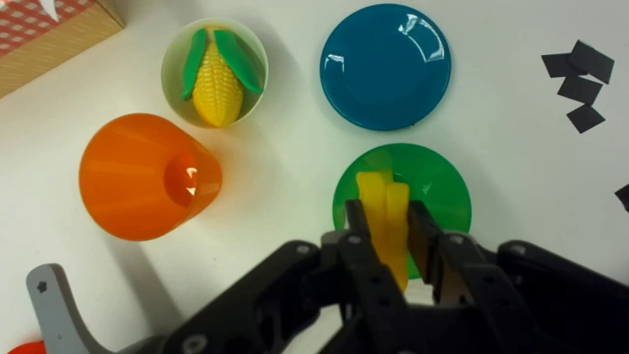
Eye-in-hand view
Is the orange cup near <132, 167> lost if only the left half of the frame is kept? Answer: no
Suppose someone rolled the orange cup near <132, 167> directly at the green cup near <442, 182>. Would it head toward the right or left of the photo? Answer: right
